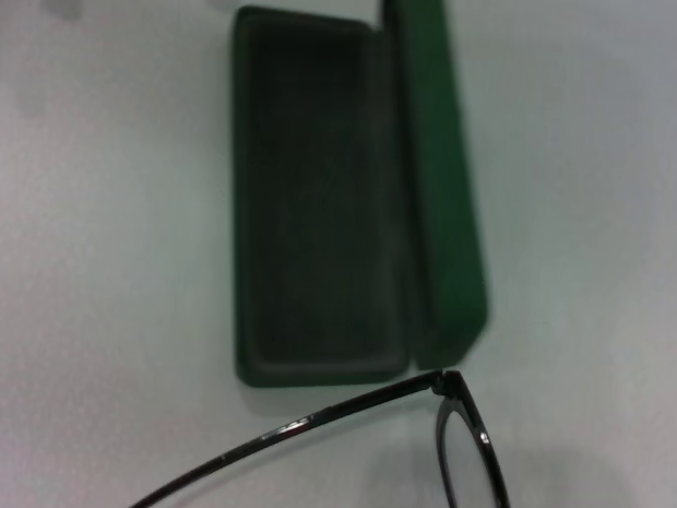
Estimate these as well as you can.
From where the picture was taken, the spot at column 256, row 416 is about 25.7 centimetres away.
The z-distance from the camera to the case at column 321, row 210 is 28.6 centimetres.
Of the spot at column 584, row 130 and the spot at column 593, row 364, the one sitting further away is the spot at column 584, row 130.
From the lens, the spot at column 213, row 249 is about 27.6 centimetres away.
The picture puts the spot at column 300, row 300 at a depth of 26.7 centimetres.
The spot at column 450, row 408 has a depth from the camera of 27.8 centimetres.
